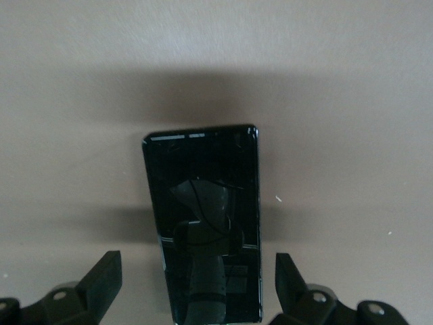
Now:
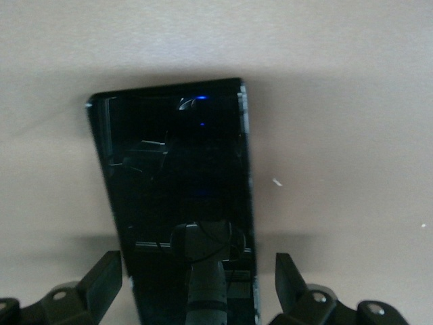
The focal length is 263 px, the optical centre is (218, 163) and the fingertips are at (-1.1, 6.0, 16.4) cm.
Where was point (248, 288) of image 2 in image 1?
[245, 284]
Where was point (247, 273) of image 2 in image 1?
[245, 268]
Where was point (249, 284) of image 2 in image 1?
[246, 279]
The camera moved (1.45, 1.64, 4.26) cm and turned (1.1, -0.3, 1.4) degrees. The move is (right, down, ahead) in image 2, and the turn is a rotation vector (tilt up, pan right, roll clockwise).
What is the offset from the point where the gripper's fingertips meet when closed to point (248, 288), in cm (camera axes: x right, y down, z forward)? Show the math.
Match in image 1: (245, 284)
Lens distortion: small
Corrected for the turn = (245, 284) rotated by (-1.1, 0.3, -1.4) degrees = (250, 290)
Disparity in x = 250 - 248 = 2 px, too small to triangulate
Estimated depth ≈ 14.8 cm
Right of the camera = (x - centre x) · depth / focal length = (248 - 218) · 14.8 / 263 = 1.7 cm
Down from the camera = (y - centre y) · depth / focal length = (288 - 163) · 14.8 / 263 = 7.0 cm
From the fingertips = (right, down, depth) - fingertips = (1.7, 7.0, 14.8) - (-1.1, 6.0, 16.4) = (2.8, 1.0, -1.6) cm
Would the fingertips close on that exact spot? maybe
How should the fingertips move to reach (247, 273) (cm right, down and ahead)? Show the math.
Match in image 1: (245, 268)
Lens distortion: small
Corrected for the turn = (245, 268) rotated by (-1.1, 0.3, -1.4) degrees = (249, 273)
Disparity in x = 249 - 247 = 2 px, too small to triangulate
Estimated depth ≈ 14.4 cm
Right of the camera = (x - centre x) · depth / focal length = (247 - 218) · 14.4 / 263 = 1.6 cm
Down from the camera = (y - centre y) · depth / focal length = (273 - 163) · 14.4 / 263 = 6.0 cm
From the fingertips = (right, down, depth) - fingertips = (1.6, 6.0, 14.4) - (-1.1, 6.0, 16.4) = (2.7, 0.0, -2.0) cm
Would the fingertips close on that exact spot? maybe
